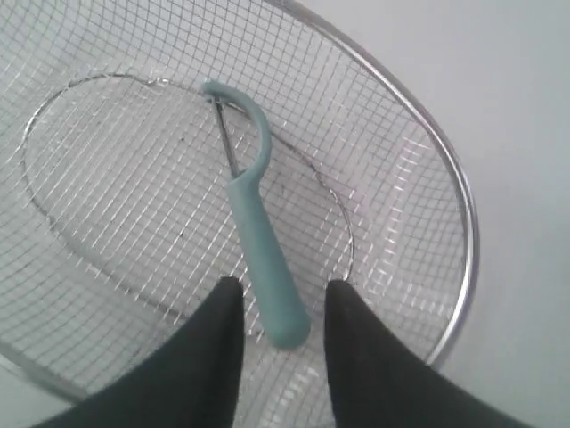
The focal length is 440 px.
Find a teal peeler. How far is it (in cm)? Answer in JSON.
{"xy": [258, 241], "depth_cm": 24.0}
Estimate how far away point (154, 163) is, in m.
0.272
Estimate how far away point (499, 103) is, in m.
0.294
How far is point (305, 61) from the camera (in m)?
0.255
